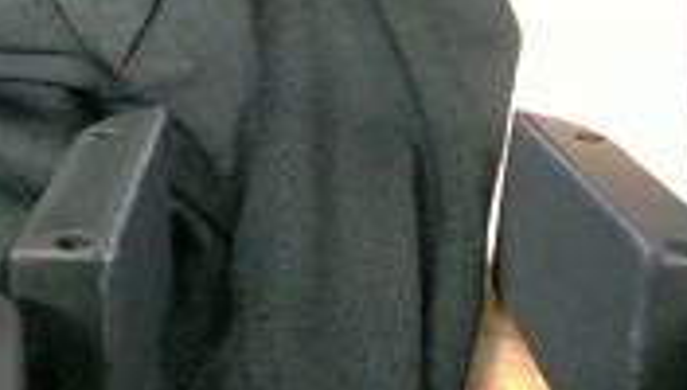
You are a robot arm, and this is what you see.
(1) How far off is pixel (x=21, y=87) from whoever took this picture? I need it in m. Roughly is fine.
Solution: It's roughly 0.13 m from the lens.
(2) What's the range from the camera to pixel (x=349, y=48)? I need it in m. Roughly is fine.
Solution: 0.13 m from the camera.
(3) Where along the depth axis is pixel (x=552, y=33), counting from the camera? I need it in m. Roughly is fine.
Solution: The camera is 0.13 m from pixel (x=552, y=33).
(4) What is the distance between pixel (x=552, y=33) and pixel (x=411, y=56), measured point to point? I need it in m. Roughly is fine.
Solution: 0.02 m
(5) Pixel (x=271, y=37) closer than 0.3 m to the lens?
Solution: Yes.
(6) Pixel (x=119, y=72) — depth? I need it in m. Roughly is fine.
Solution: Somewhere near 0.13 m.
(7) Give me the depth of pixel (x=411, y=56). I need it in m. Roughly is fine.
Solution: I'd estimate 0.12 m.
